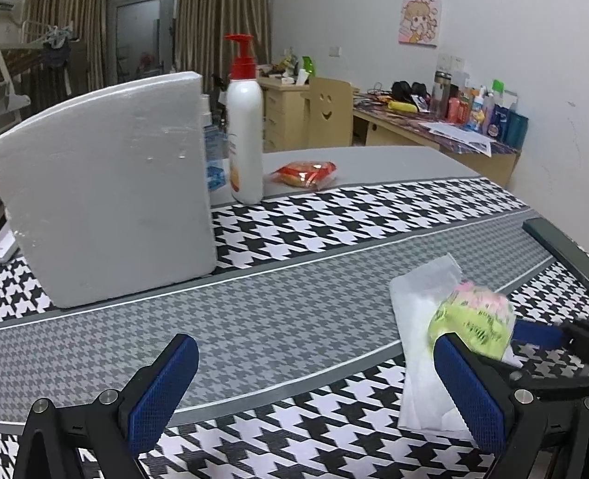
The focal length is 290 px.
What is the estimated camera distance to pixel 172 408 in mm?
80

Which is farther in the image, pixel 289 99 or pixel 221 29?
pixel 221 29

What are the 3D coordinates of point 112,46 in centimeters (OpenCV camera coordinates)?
(-229.4, -239.5, 238.6)

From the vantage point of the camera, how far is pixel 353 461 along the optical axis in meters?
0.119

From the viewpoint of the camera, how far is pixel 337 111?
3.455 ft

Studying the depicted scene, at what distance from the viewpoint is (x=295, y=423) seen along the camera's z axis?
0.139 meters

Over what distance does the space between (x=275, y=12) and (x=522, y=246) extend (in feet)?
12.300

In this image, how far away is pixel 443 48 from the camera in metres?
1.049

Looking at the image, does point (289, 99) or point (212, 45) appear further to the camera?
point (212, 45)

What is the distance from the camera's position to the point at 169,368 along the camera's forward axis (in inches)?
3.24

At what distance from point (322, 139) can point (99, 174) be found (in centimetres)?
118.5

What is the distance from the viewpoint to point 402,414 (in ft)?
0.451

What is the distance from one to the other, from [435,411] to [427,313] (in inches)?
3.04

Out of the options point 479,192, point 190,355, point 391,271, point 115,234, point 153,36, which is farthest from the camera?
point 153,36

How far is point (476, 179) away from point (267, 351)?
50.6cm

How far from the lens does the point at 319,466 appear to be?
0.384 feet

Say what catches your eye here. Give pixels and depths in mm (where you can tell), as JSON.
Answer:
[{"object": "dark flat phone", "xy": [564, 254]}, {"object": "sheet", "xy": [420, 338], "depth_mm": 178}, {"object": "white foam box", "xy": [105, 194], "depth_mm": 161}, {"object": "red snack packet", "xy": [306, 173], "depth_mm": 369}, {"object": "white pump bottle", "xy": [245, 133], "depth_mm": 287}, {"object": "pack", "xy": [471, 319], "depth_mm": 151}]

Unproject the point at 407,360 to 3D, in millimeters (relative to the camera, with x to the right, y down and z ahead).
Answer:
(74, 80, 166)
